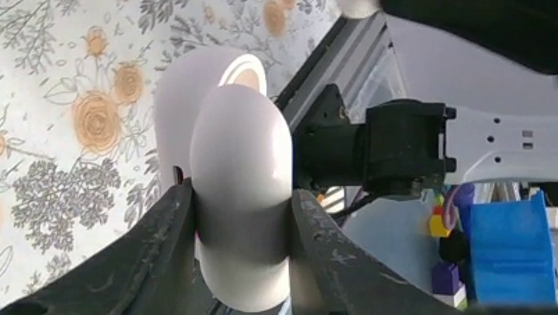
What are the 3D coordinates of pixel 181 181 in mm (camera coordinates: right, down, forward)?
(-25, 6, 150)

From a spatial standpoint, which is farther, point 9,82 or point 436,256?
point 436,256

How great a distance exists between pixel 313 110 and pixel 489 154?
193mm

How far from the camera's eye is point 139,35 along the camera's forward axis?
432 mm

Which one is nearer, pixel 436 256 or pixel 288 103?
pixel 288 103

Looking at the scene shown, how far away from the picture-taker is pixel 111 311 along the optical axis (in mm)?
73

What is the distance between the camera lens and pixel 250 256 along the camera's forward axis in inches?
5.32

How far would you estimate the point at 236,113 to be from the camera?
0.127m

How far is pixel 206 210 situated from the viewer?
134mm

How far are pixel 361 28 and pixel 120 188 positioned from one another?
0.463m

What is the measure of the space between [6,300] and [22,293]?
0.036ft

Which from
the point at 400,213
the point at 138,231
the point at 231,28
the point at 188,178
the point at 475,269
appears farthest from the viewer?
the point at 475,269

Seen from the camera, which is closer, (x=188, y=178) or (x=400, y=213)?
(x=188, y=178)

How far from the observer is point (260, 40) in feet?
1.880

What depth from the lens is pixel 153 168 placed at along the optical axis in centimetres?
43.9

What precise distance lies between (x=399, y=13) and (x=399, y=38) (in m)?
0.632

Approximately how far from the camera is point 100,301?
7.8 cm

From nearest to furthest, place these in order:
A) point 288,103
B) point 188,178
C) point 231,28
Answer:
1. point 188,178
2. point 231,28
3. point 288,103

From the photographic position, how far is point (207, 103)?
13.1 cm

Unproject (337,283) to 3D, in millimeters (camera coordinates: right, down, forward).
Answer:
(8, 18, 88)

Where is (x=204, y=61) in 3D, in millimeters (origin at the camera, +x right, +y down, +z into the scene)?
(-18, -23, 143)

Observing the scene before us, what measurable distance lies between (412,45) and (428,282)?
0.359 meters

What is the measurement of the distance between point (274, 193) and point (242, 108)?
0.065 feet
